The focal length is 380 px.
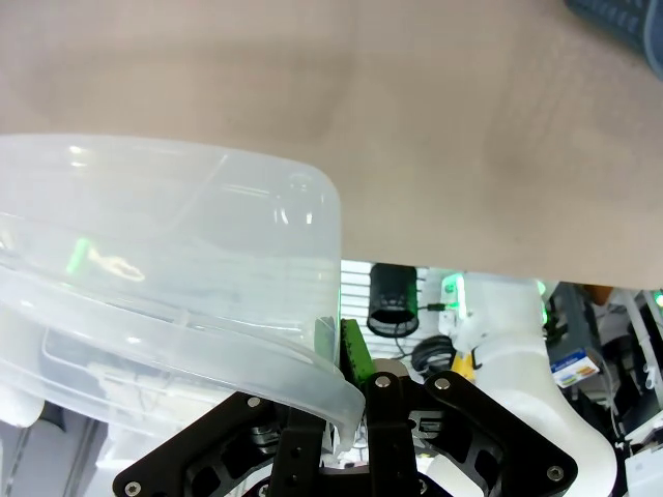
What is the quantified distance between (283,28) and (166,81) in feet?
0.370

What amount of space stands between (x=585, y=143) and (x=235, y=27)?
0.307 meters

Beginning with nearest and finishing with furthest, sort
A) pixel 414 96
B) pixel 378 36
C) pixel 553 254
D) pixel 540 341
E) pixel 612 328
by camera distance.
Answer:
pixel 378 36, pixel 414 96, pixel 553 254, pixel 540 341, pixel 612 328

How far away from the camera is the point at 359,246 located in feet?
1.271

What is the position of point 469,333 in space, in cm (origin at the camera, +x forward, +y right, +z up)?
(50.4, 19.6, -11.1)

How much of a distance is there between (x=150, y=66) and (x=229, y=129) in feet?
0.304

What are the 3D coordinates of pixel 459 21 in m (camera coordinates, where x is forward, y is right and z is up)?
(0.222, 0.091, 0.168)

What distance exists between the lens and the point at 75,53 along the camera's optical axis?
254 mm

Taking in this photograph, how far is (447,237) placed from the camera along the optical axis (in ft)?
1.199

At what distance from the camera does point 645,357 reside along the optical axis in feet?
3.704

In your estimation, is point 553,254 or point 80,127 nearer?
point 80,127

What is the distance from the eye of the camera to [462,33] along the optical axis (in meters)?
0.229

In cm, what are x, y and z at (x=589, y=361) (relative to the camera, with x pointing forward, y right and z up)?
(125.7, 106.5, -43.8)

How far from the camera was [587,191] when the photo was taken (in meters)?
0.302

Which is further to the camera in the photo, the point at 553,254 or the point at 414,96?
the point at 553,254

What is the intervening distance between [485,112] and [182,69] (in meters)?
0.249

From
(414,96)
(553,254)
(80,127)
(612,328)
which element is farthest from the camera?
(612,328)

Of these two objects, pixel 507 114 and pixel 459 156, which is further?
pixel 459 156

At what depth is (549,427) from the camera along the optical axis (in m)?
0.362

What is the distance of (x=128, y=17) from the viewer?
0.234 meters

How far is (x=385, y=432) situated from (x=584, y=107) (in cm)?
30.5

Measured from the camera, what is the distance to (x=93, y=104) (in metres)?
0.292

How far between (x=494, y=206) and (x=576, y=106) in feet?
0.405
